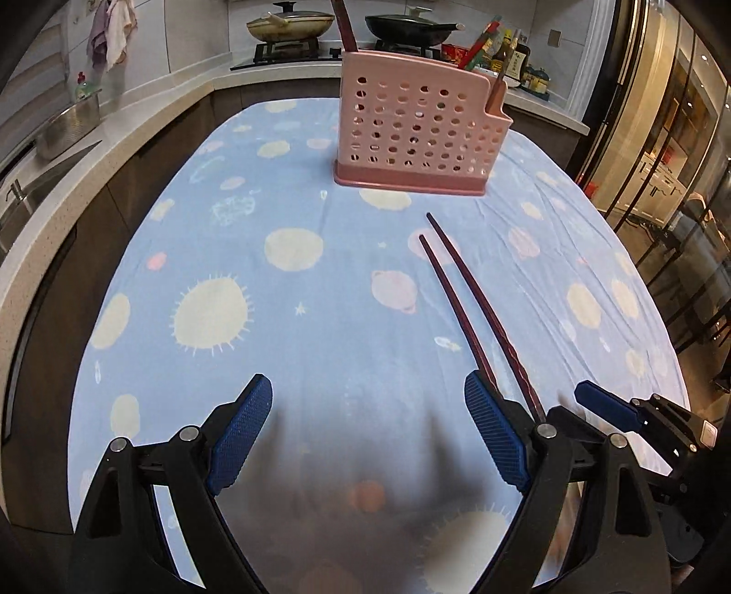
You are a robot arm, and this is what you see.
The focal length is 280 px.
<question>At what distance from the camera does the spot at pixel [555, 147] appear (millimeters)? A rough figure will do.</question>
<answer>approximately 795 mm</answer>
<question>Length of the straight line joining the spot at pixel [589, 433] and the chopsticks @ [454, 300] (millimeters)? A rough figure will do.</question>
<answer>approximately 138 mm</answer>
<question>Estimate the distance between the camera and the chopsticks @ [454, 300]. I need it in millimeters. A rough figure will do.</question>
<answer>approximately 207 mm</answer>
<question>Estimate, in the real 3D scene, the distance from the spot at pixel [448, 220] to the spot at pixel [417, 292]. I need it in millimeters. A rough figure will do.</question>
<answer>approximately 102 mm</answer>
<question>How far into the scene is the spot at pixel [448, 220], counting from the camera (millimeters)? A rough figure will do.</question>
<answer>approximately 268 mm</answer>
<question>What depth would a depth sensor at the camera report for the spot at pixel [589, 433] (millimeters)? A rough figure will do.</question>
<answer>approximately 106 mm</answer>
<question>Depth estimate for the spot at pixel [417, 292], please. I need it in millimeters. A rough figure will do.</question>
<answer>approximately 211 mm</answer>
